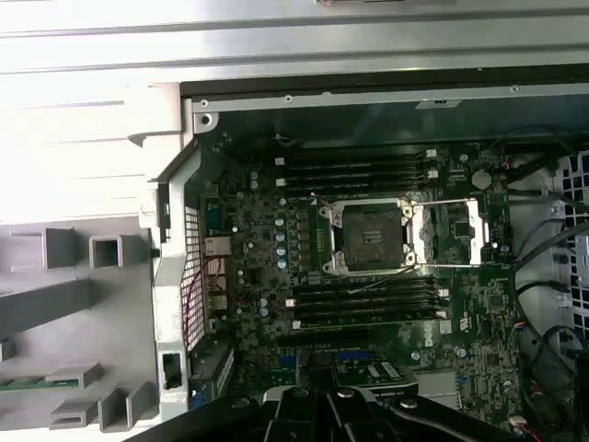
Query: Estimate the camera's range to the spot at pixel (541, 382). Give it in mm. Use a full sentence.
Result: The camera sees the spot at pixel (541, 382) at a depth of 366 mm.
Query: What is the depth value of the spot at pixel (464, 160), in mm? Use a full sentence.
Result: Measured from the camera, the spot at pixel (464, 160) is 368 mm away.
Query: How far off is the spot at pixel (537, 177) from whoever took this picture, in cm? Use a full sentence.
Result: From the viewpoint of this photo, the spot at pixel (537, 177) is 38.8 cm away.
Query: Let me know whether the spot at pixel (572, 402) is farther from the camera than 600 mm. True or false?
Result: false
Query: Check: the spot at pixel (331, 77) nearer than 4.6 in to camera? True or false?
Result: false
